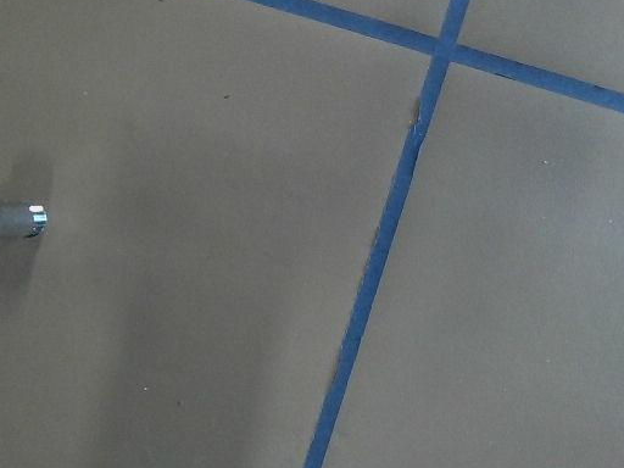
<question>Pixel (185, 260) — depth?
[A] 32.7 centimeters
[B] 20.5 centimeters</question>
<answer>[A]</answer>
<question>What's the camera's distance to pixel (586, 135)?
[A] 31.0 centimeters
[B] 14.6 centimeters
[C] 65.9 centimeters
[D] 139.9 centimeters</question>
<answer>[A]</answer>
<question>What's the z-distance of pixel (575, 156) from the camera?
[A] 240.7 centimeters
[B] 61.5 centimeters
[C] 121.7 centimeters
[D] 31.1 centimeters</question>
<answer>[D]</answer>
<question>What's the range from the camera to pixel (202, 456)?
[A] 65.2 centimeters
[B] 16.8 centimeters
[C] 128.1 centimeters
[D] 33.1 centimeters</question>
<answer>[D]</answer>
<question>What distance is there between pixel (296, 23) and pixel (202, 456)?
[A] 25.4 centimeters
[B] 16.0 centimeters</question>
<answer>[A]</answer>
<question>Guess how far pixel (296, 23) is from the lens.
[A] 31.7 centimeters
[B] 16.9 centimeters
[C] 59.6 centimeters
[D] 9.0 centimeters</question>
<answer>[A]</answer>
